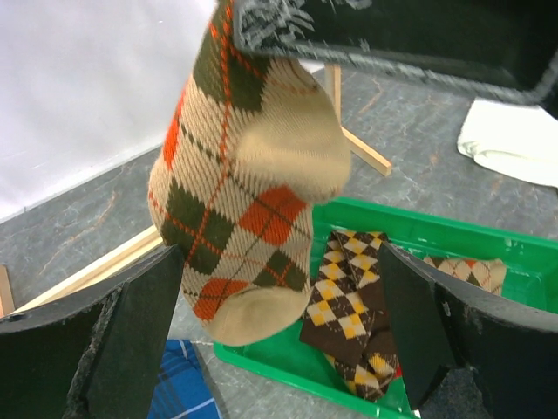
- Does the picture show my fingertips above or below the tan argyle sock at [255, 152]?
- below
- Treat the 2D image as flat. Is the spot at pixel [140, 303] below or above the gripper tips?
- below
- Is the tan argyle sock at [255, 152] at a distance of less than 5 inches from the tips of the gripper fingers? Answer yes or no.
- yes
